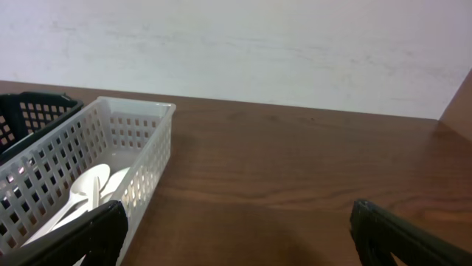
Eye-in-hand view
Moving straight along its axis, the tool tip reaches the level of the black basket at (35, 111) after 26.9 cm.
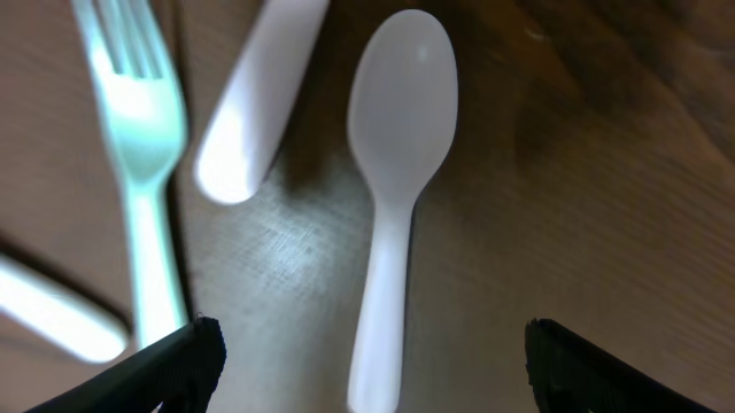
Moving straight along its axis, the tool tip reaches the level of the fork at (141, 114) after 4.9 cm.
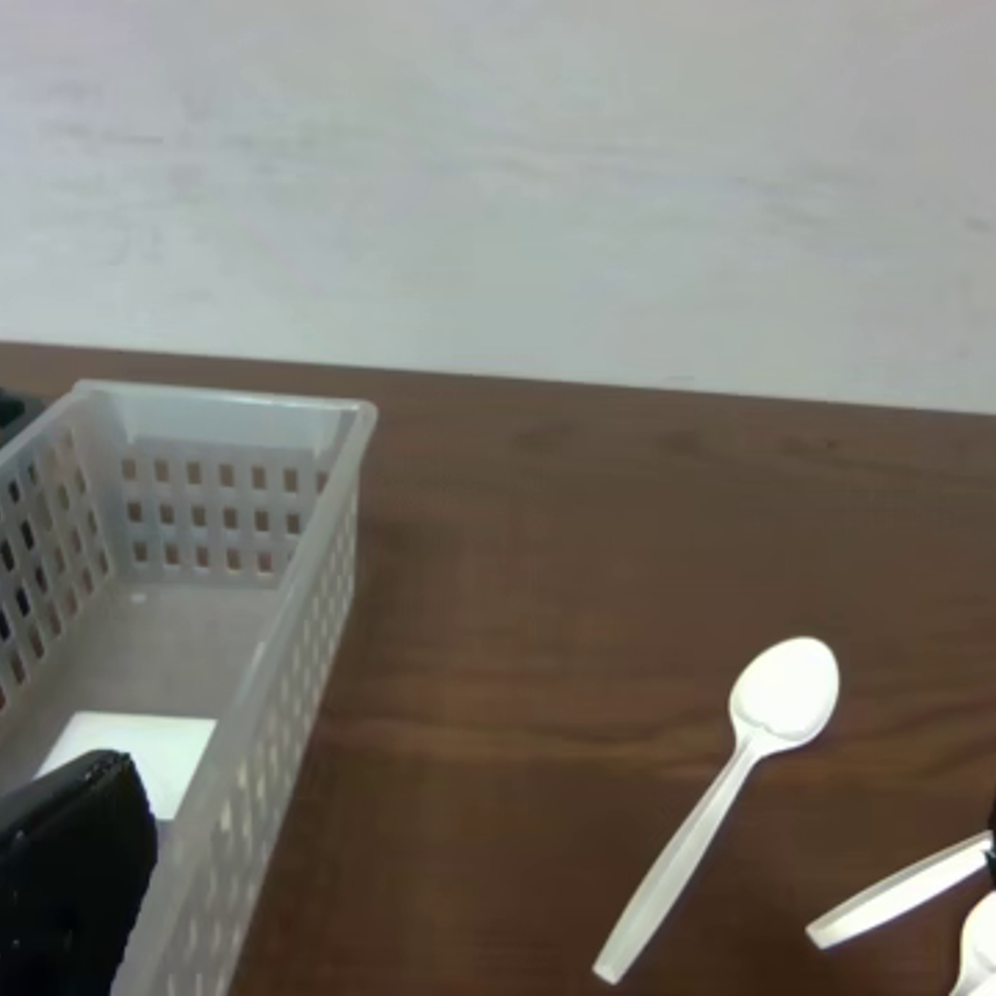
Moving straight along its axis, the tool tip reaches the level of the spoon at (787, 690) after 22.0 cm.
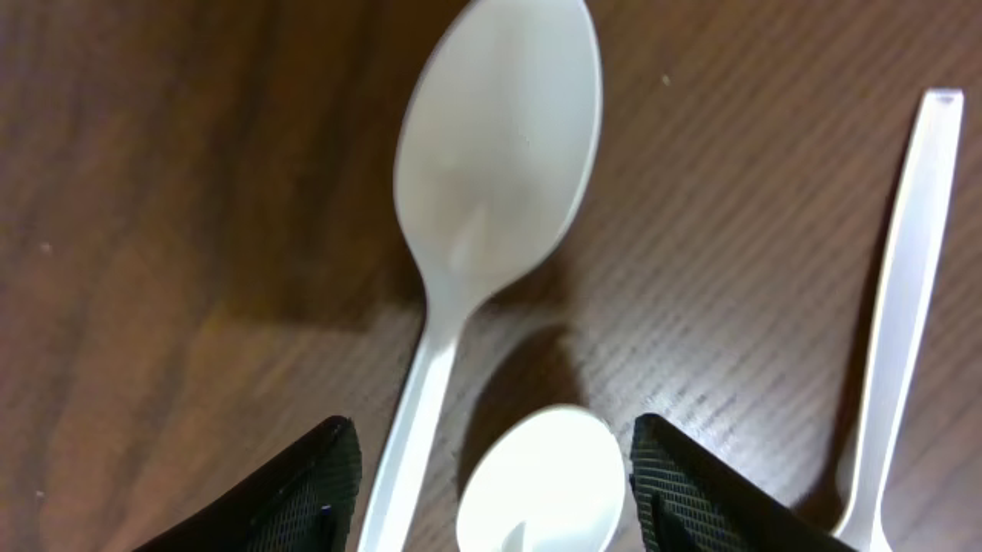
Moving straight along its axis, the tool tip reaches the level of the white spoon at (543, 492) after 1.8 cm.
